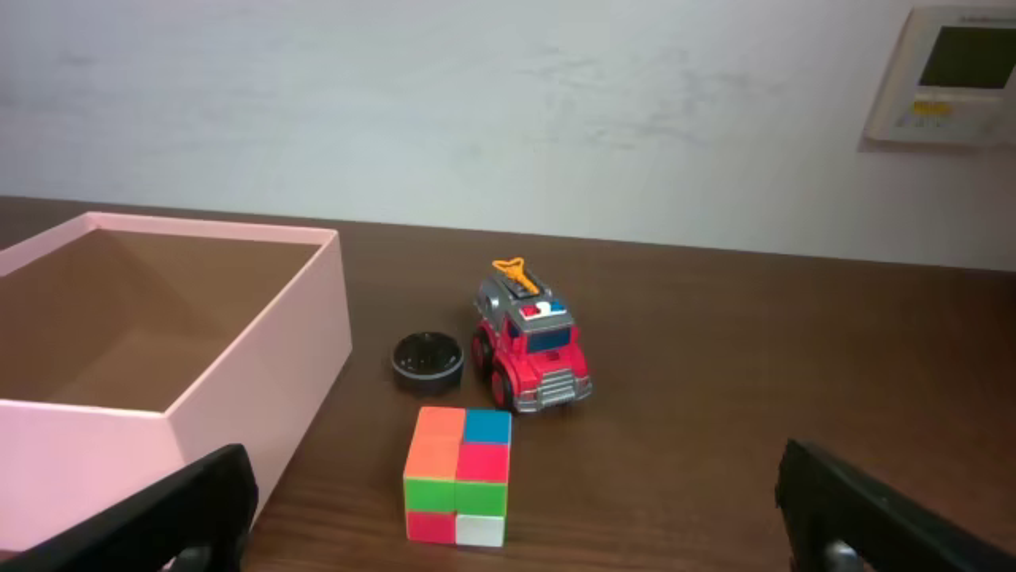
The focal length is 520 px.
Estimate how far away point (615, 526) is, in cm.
28.1
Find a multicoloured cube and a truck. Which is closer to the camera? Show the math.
Multicoloured cube: pixel (461, 450), depth ~ 26.1 cm
Truck: pixel (527, 350), depth ~ 34.2 cm
Compare the depths: 26.1 < 34.2
Closer to the camera: multicoloured cube
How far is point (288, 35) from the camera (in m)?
0.552
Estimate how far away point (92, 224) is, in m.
0.368
